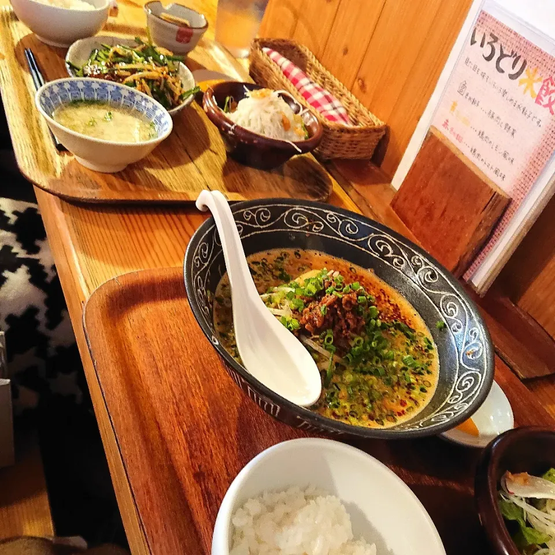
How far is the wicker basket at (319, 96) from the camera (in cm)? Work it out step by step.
Edge pixels: (258, 38), (380, 157)
Actual size ~ 21.2 cm
Apparent size = sqrt((380 - 258)**2 + (157 - 38)**2) = 170 px
Focal length ~ 630 px
Depth = focal length * actual size / apparent size = 630 * 21.2 / 170 = 78.6 cm
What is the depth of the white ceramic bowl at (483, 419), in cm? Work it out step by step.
Edge pixels: (498, 384), (444, 439)
Actual size ~ 6.0 cm
Apparent size = sqrt((498 - 444)**2 + (439 - 384)**2) = 77 px
Depth = focal length * actual size / apparent size = 630 * 6.0 / 77 = 49.1 cm
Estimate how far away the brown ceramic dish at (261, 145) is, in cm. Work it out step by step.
Edge pixels: (213, 125), (320, 125)
Actual size ~ 11.3 cm
Apparent size = 320 - 213 = 107 px
Depth = focal length * actual size / apparent size = 630 * 11.3 / 107 = 66.5 cm
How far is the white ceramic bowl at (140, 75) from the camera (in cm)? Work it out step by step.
Edge pixels: (73, 43), (198, 92)
Actual size ~ 15.5 cm
Apparent size = sqrt((198 - 73)**2 + (92 - 43)**2) = 134 px
Depth = focal length * actual size / apparent size = 630 * 15.5 / 134 = 72.9 cm
